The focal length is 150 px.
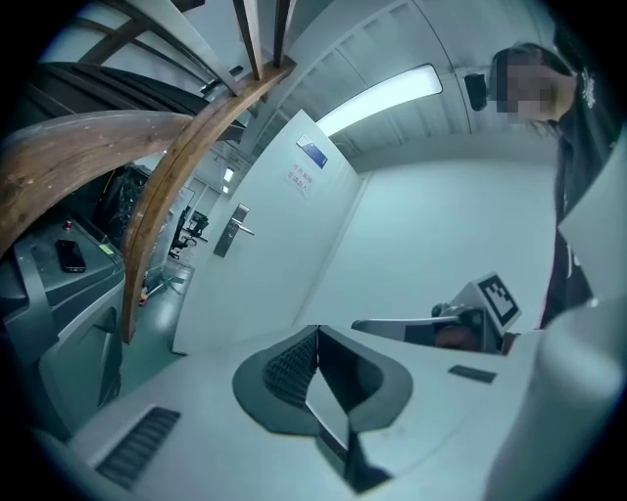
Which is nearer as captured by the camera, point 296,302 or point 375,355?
point 375,355

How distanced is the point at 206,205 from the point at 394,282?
6112mm

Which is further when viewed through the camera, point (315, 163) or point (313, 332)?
point (315, 163)

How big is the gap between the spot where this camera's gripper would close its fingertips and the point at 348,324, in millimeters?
971

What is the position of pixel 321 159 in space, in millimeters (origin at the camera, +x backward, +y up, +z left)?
(-1077, 735, -55)

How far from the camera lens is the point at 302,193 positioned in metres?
1.043

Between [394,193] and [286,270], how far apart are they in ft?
3.541

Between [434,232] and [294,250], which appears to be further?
[294,250]

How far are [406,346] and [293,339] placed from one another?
6.5 cm

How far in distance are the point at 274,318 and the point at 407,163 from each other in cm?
179.0

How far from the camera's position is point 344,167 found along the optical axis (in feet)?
4.030

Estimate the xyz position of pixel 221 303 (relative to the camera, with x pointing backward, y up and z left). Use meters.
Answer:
(-0.856, -0.350, 0.616)

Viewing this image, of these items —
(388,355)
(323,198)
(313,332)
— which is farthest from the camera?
(323,198)

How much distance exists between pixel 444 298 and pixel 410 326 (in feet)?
2.694

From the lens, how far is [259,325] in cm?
104.5

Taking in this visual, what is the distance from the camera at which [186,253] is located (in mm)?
3779

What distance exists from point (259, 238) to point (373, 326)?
3.008ft

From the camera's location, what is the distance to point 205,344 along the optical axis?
2.661 feet

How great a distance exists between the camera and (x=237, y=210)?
813mm

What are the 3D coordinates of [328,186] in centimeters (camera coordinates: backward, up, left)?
(-116.9, 54.1, -11.4)

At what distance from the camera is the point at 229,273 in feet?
2.816

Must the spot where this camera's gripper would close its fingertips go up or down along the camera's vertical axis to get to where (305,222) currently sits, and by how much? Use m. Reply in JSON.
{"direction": "up", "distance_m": 0.272}

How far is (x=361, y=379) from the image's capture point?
6.1cm

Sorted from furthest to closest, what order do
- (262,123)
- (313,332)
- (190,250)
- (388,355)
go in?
(190,250) → (262,123) → (313,332) → (388,355)

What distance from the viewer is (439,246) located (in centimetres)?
74.1

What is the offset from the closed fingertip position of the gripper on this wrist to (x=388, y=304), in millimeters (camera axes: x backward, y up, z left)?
(-717, -279, -444)

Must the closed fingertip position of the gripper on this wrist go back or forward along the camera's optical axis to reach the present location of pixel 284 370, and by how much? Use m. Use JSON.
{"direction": "back", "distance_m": 0.043}
